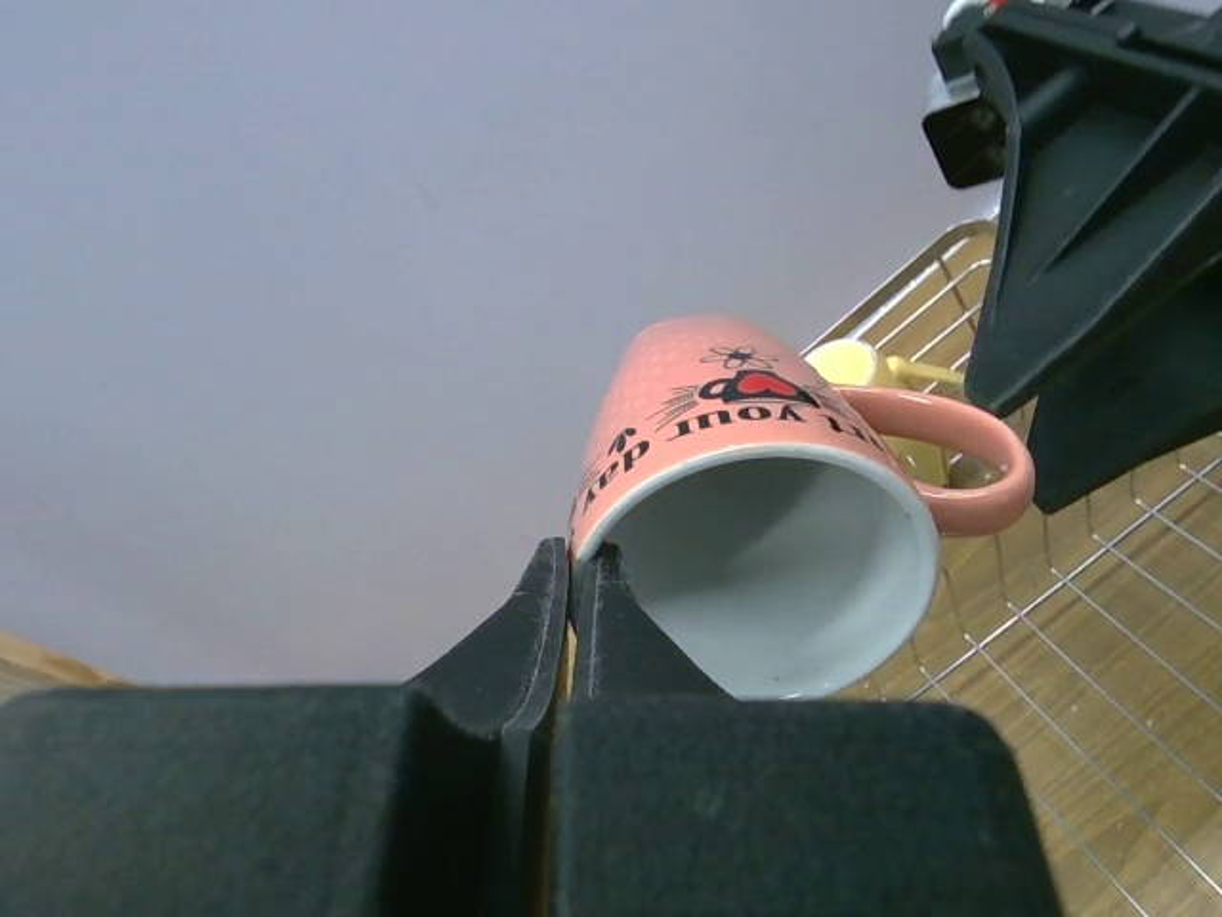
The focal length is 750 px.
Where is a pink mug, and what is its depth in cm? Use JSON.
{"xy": [774, 533], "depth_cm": 17.2}
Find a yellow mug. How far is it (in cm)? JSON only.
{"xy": [842, 362], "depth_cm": 45.3}
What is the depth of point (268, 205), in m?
0.445
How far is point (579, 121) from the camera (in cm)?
48.6
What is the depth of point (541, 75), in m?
0.464
